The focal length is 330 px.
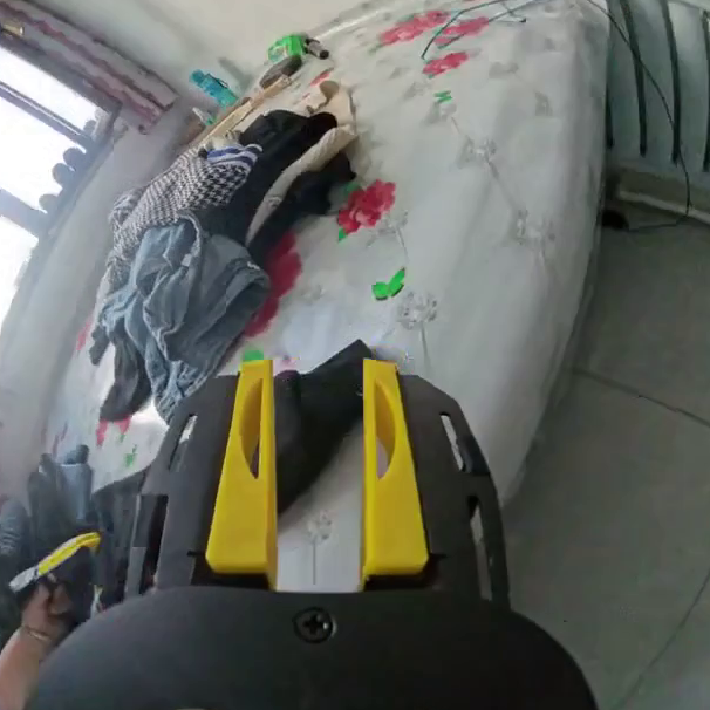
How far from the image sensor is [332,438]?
0.297 meters

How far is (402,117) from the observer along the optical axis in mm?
455

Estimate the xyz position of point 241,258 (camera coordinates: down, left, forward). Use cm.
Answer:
(-14.0, 15.8, 43.7)

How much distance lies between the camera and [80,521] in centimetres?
56.9

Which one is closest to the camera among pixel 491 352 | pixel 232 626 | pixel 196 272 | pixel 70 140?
pixel 232 626

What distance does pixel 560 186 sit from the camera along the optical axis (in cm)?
28.0

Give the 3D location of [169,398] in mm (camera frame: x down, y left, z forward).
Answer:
(70, 300, 472)

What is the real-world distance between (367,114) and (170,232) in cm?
41.5

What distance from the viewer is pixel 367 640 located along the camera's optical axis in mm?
41

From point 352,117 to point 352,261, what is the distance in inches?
14.37

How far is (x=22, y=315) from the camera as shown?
127.3 centimetres

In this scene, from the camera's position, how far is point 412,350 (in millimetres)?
300

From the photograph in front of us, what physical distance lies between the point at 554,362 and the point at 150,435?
2.081 ft

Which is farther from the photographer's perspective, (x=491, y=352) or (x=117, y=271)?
(x=117, y=271)

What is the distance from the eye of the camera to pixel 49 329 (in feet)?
4.652

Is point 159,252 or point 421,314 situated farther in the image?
point 159,252

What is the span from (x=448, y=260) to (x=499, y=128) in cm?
20.9

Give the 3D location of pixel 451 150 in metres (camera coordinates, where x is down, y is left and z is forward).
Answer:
(-0.256, -0.129, 0.366)

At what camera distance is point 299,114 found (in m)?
0.605

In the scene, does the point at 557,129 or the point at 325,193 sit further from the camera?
the point at 325,193

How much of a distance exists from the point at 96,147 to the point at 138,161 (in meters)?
0.326

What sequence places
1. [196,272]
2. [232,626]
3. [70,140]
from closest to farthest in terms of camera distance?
[232,626], [196,272], [70,140]

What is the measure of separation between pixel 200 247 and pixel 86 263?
1.778m
